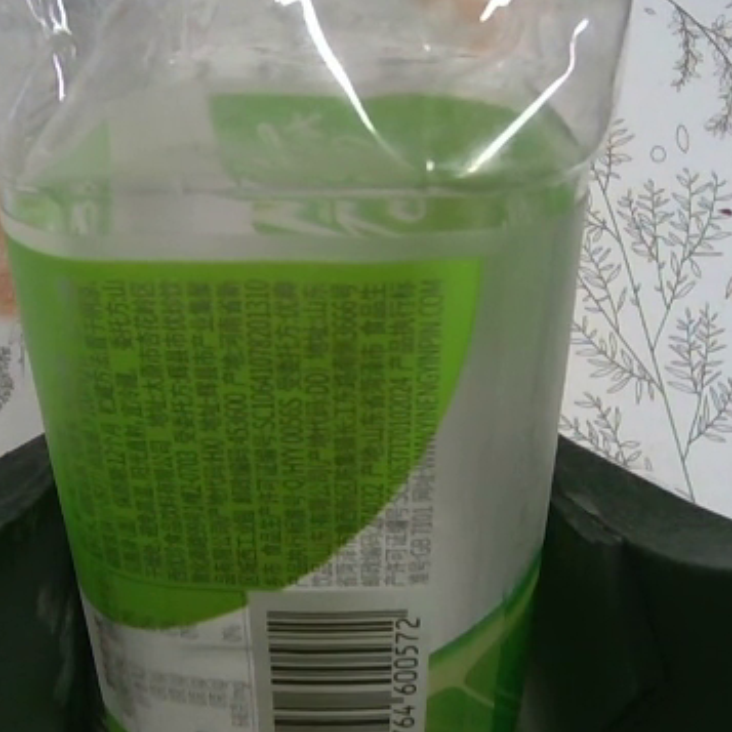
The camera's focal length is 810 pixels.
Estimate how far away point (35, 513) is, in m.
0.084
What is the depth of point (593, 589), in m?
0.072
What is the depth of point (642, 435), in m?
0.313
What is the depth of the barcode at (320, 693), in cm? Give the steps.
True span ~ 1.5 cm
Edge pixels: (265, 693), (423, 693)
Span in the image = 423 - 265 = 158 px
Distance from the camera = focal length * true span / span in the image = 810 * 1.5 / 158 = 7.7 cm
